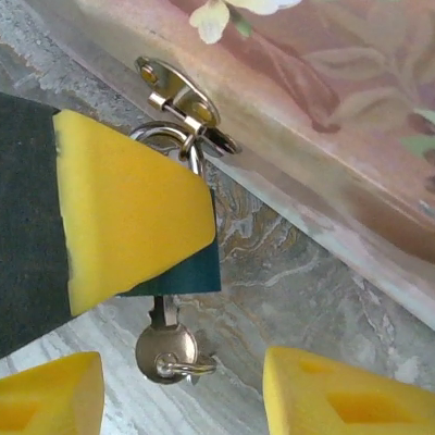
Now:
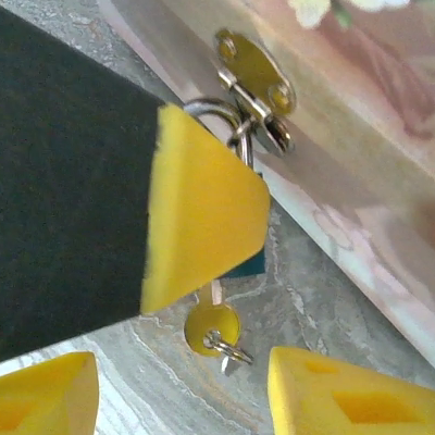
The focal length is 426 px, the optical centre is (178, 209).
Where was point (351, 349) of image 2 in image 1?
[422, 326]
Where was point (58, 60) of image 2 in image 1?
moved
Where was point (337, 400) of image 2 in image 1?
on the gripper
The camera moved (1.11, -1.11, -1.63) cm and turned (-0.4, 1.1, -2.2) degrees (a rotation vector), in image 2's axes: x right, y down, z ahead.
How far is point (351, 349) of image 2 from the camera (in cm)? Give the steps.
Same point in image 1: (422, 326)
Lens distortion: small
With the camera's turn undone = (422, 326) rotated by (0.4, -1.1, 2.2) degrees = (406, 331)
Shift in x = 406 - 351 = 55 px
Pixels from centre = 406 - 178 = 228 px
Depth = (focal length * move right - pixels from centre * move ahead) / shift = (426 * 1.11 - 228 * (-1.63)) / 55 = (472.86 - (-371.64)) / 55 = 844.5 / 55 = 15.4 cm
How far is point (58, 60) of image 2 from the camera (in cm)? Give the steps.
Same point in image 1: it moved, so can't triangulate
Estimated depth ~ 6.7 cm
